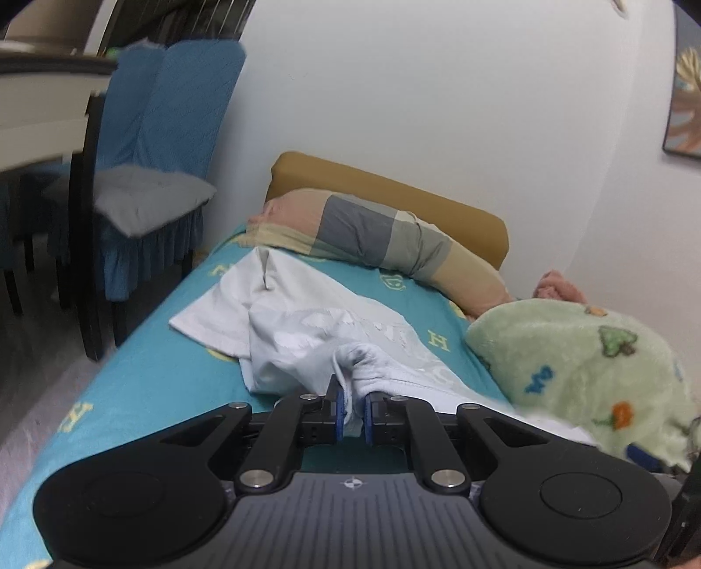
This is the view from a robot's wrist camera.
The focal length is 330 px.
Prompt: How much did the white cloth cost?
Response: I can't tell the cloth's price from a photo.

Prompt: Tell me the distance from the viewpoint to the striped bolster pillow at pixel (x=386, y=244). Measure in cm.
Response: 72.5 centimeters

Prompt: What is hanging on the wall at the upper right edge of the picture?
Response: A framed picture, partly in view

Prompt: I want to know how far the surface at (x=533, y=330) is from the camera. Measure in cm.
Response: 46.1 centimeters

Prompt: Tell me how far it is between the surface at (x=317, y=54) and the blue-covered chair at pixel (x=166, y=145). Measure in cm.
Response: 59.8 centimeters

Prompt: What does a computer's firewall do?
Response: It monitors network traffic and blocks connections that its rules don't allow.

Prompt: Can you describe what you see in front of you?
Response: My black gripper is over a bed with a turquoise sheet, holding a rumpled piece of white cloth. A pillow in muted colour blocks lies against a tan headboard, and a pale green fleece with colourful motifs is bunched up on the right. Chairs with blue covers stand beside a table on the left, and part of a picture hangs on the pale wall.

